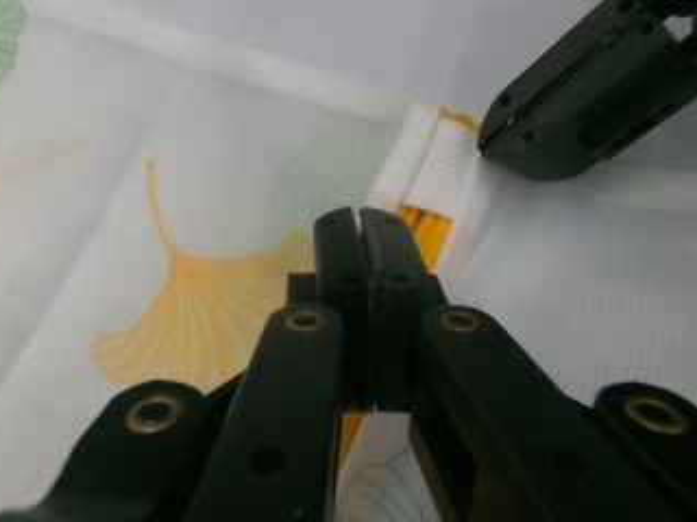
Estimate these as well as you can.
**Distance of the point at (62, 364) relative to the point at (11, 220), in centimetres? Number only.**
4.2

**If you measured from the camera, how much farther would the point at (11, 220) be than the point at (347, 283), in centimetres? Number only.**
3.8

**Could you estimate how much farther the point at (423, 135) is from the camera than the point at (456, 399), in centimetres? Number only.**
5.7

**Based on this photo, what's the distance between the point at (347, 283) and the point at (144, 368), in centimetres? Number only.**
5.7

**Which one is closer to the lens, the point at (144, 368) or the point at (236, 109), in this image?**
point at (144, 368)

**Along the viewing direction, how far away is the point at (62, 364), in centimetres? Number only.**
10.5

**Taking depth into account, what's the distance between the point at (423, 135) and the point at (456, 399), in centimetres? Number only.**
7.5

